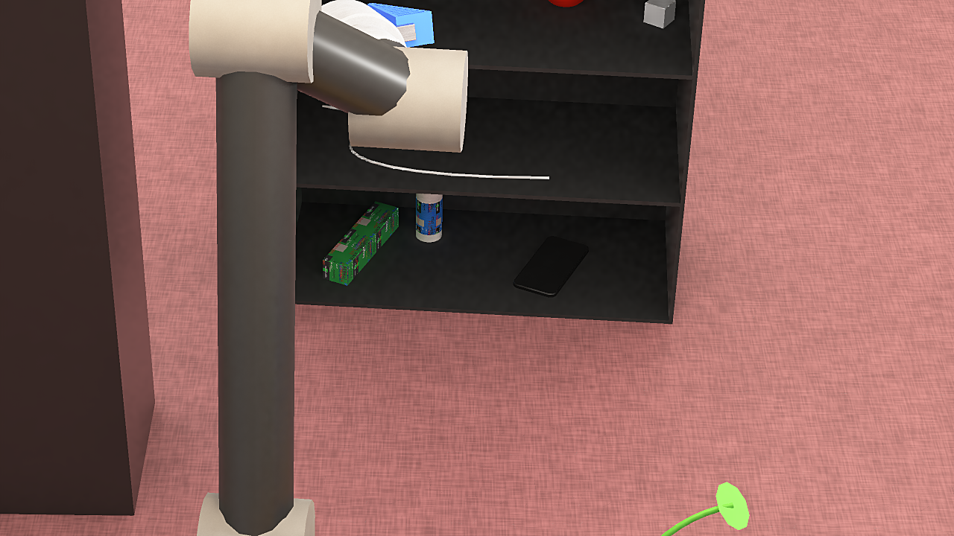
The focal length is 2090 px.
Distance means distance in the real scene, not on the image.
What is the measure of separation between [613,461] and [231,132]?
1781 mm

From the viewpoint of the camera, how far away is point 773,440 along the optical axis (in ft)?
10.49

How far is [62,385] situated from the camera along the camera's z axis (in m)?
2.88

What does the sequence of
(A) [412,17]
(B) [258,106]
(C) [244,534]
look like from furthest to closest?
(A) [412,17]
(C) [244,534]
(B) [258,106]

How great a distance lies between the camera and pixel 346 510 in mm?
3045

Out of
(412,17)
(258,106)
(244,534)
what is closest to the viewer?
(258,106)

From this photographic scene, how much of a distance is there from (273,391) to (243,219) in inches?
5.39

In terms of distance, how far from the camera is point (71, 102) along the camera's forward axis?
261.2 centimetres

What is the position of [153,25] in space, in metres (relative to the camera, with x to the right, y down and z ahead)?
(-0.651, -0.488, 4.200)

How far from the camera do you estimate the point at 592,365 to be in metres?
3.34

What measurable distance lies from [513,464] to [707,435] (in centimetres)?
30.9

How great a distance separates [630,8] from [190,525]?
1.07 meters

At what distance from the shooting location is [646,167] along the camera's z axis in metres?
3.37

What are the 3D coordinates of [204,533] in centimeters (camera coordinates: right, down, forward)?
(-20.5, 20.0, 157.0)

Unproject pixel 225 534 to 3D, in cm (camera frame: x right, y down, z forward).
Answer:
(-18.9, 20.1, 156.9)

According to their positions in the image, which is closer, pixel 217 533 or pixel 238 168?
pixel 238 168

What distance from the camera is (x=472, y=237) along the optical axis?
360.7 cm

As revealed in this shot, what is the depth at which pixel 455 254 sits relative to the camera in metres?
3.56

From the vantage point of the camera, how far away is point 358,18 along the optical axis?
1617mm

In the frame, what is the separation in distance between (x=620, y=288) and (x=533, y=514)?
0.58 m

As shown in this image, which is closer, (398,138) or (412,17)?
(398,138)

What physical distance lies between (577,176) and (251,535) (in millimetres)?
1842
